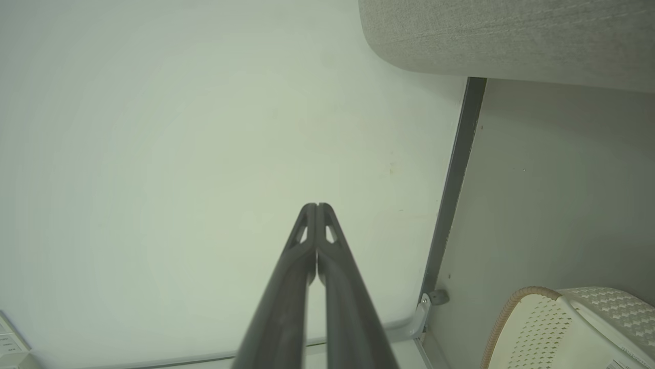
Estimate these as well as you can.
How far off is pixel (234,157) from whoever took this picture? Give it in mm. roughly 549mm
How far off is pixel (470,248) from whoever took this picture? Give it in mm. roughly 682mm
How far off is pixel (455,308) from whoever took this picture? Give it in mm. roughly 767mm
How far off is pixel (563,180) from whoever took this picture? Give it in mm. roughly 423mm
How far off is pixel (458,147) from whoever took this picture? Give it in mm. roughly 628mm
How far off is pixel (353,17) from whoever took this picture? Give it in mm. roughly 457mm
